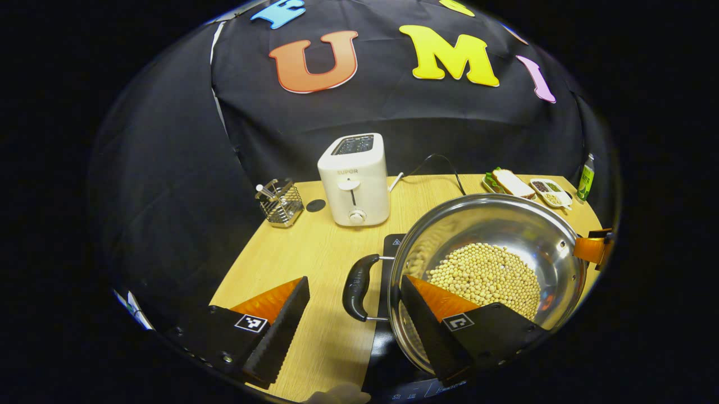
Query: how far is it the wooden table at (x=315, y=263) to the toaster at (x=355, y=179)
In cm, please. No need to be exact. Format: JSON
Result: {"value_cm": 18}
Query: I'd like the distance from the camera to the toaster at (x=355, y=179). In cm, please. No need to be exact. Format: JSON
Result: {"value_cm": 29}
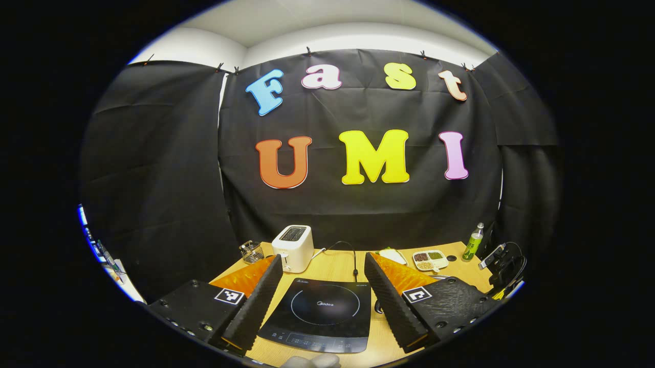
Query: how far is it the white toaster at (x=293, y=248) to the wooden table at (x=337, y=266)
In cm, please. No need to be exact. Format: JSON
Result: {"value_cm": 23}
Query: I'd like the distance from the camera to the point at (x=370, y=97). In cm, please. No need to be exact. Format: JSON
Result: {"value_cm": 75}
